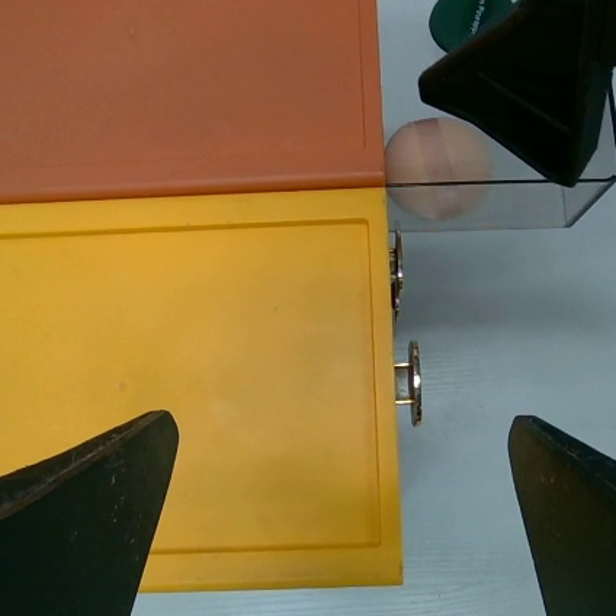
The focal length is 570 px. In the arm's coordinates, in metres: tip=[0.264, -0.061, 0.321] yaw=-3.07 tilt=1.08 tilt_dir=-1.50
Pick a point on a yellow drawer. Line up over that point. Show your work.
Yellow drawer: pixel (234, 313)
Spot straight below the gripper: (349, 438)
Gap right in the image ≈ -0.048 m
Gap up in the image ≈ 0.052 m
Image right, in the arm's axes = (cos(yaw), sin(yaw)) = (cos(-3.07), sin(-3.07)) = (-0.997, -0.072)
Image up, in the arm's axes = (-sin(yaw), cos(yaw)) = (0.072, -0.997)
Move = gap right × image right + gap up × image up = -0.048 × (-0.997, -0.072) + 0.052 × (0.072, -0.997) = (0.052, -0.048) m
Goal = tip + move = (0.264, -0.061) + (0.052, -0.048) = (0.316, -0.109) m
Distance to move = √(0.052² + (-0.048)²) = 0.071 m
Lined up to begin with (within 0.02 m)? 0.071 ≥ 0.02, so no
